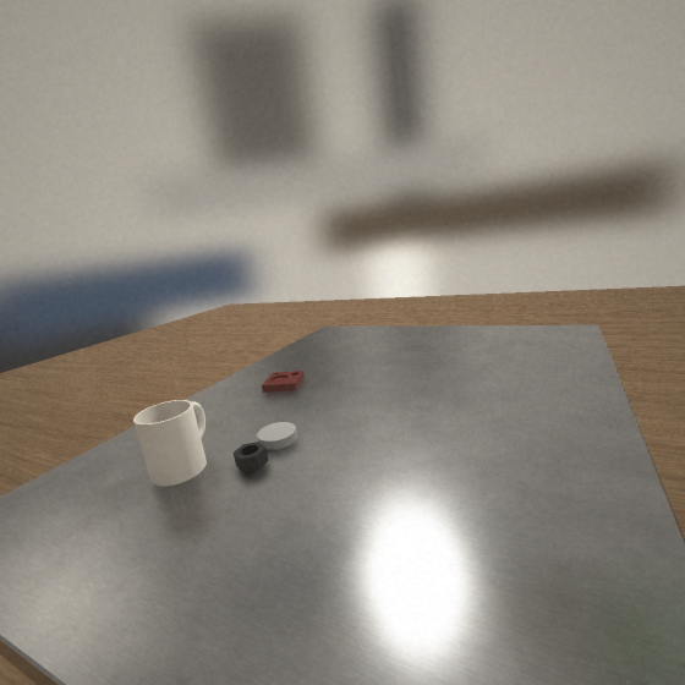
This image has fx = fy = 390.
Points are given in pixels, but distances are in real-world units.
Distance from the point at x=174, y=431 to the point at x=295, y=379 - 32.0 cm
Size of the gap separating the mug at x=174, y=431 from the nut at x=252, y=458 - 4.6 cm
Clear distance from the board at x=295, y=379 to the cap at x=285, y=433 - 16.3 cm
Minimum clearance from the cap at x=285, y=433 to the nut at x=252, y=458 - 1.3 cm
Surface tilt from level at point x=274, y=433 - 1 degree
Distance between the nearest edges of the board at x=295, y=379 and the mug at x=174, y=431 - 19.4 cm
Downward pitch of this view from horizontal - 15 degrees
